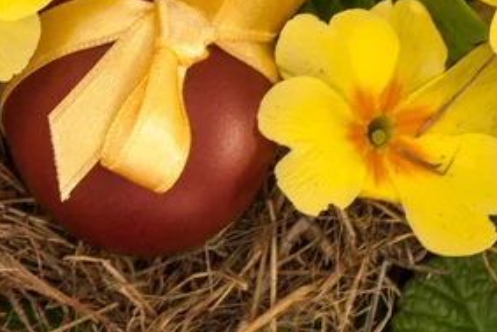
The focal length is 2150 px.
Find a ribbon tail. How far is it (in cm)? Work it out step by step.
Pixel: (97, 104)
Edges: (60, 197), (150, 14)
Size in pixels = sqrt((150 - 60)**2 + (197 - 14)**2) = 204 px
Actual size ~ 3.2 cm
Distance = focal length * actual size / size in pixels = 2150 * 3.2 / 204 = 33.7 cm
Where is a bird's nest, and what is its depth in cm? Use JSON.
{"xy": [85, 288], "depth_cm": 36.5}
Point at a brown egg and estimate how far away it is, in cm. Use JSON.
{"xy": [209, 118], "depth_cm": 33.5}
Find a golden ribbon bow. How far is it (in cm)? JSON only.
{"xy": [157, 62], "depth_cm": 33.0}
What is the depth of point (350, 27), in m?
0.341
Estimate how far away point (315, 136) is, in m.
0.338
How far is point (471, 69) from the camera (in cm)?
34.7
